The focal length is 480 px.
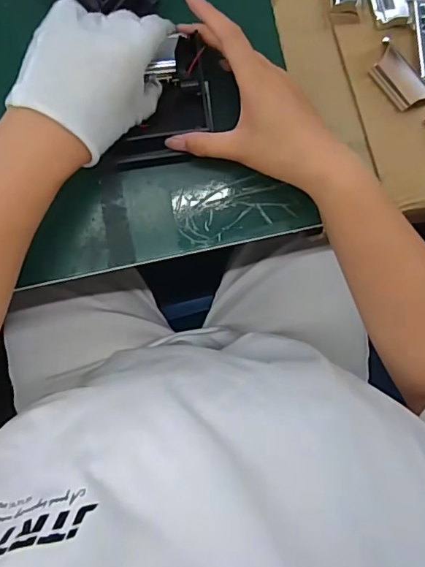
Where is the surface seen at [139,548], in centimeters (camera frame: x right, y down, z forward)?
(-3.3, 11.7, 22.8)

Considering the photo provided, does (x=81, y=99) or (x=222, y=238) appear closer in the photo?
(x=81, y=99)

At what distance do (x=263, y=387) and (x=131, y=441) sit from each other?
89mm

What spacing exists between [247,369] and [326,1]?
1.022 feet

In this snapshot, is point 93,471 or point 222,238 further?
point 222,238

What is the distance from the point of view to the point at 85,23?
0.972ft

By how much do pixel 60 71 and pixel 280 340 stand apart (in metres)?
0.28

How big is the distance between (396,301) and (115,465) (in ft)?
0.82

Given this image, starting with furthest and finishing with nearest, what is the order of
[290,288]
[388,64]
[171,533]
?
1. [290,288]
2. [388,64]
3. [171,533]

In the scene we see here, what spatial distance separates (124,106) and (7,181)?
9.0 centimetres

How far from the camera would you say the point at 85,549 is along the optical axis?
229 mm

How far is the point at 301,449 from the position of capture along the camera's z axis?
0.27 metres

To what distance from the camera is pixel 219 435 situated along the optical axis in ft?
0.89

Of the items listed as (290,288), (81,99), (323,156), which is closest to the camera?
(81,99)

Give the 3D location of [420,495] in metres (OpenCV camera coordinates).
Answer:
(0.106, 0.106, 0.263)

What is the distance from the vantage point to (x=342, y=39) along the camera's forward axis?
39.1cm

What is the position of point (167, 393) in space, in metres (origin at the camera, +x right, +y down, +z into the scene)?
(-0.028, 0.065, 0.298)

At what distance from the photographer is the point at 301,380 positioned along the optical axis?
32.3cm

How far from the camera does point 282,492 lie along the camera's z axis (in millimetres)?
247

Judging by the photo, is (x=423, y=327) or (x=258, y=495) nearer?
(x=258, y=495)

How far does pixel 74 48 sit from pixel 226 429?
0.823ft

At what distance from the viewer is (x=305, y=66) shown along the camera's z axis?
15.59 inches

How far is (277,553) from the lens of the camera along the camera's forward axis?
22.7 centimetres
